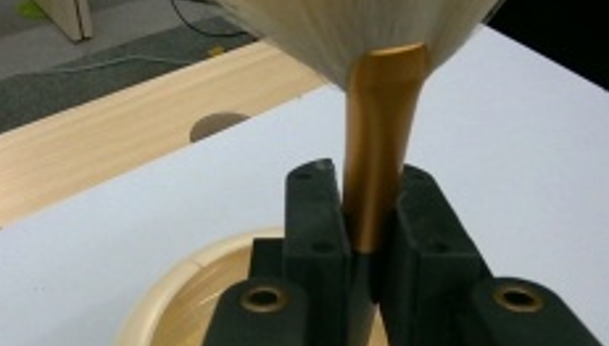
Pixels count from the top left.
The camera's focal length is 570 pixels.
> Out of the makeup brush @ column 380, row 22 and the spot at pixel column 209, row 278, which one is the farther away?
The spot at pixel column 209, row 278 is more distant.
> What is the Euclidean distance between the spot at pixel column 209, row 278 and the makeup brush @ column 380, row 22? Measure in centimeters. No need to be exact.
Just about 11 centimeters.
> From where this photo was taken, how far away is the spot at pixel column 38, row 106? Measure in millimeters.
Estimated at 1414 millimeters.
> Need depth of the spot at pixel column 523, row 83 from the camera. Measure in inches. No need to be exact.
The depth is 17 inches.
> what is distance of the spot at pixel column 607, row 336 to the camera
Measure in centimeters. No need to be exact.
It's 27 centimeters away.
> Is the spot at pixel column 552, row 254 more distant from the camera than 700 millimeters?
No.
